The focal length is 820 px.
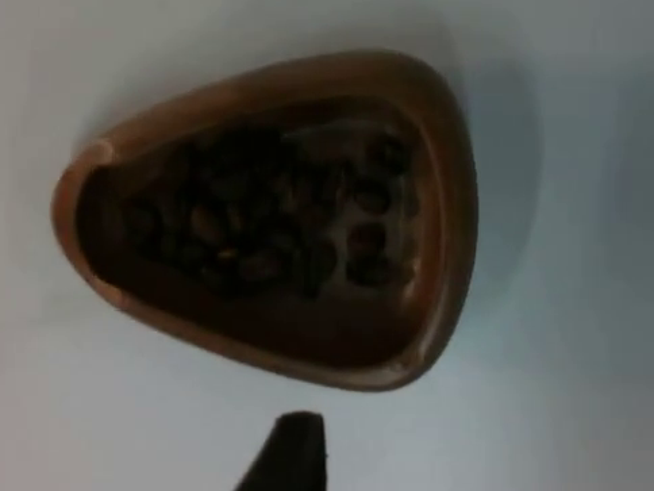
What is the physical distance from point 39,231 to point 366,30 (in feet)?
0.337

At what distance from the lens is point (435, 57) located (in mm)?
207

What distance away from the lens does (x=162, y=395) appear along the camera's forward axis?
0.232 meters

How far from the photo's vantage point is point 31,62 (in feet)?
0.710

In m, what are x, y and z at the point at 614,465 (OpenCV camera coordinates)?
(0.079, 0.060, 0.225)

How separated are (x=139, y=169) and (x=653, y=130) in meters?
0.129

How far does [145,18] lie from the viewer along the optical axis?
21.1 cm

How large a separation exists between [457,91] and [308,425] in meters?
0.120

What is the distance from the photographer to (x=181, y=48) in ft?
0.696

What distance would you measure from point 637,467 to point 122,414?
0.143 meters

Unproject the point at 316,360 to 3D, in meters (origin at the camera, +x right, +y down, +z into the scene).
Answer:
(-0.003, 0.029, 0.206)

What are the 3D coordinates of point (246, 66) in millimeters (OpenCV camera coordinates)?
(-21, -46, 212)

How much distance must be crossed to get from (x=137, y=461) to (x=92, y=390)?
0.024 meters

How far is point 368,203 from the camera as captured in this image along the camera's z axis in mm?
206

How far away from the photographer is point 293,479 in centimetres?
9.6

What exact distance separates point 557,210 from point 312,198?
2.49 inches

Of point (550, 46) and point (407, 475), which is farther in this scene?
point (407, 475)

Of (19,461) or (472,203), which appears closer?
(472,203)

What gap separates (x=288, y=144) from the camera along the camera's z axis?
20.7 cm

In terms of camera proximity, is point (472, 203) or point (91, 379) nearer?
point (472, 203)

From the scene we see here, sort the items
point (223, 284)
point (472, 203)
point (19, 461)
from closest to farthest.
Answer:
point (472, 203), point (223, 284), point (19, 461)

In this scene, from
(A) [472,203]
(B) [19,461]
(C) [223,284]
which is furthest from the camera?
(B) [19,461]

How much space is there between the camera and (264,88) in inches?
7.75
